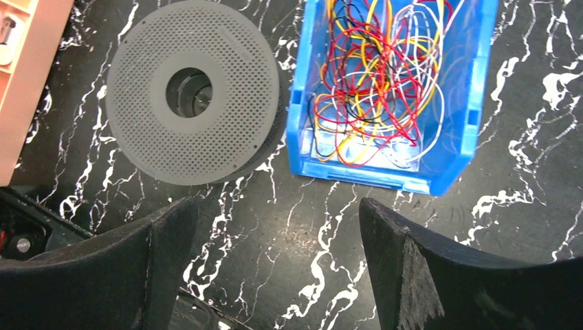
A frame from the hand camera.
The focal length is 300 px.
Position of the grey spool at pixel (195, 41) w.r.t. the fingertips, camera axes x right, y down, z forward, in centimetres. -> (-9.5, -15.2, 16.7)
